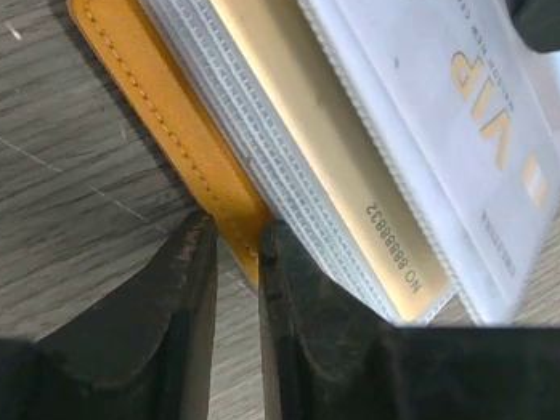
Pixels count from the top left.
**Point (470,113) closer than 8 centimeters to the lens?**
No

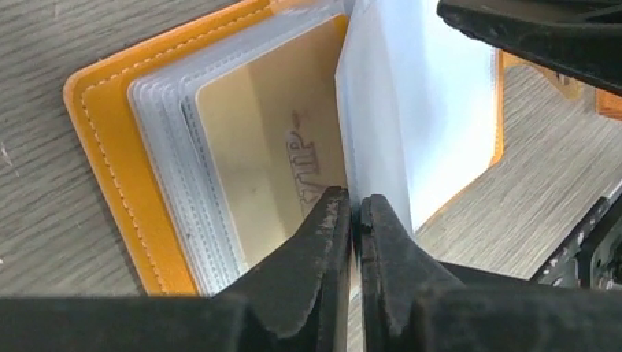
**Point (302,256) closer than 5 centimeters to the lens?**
No

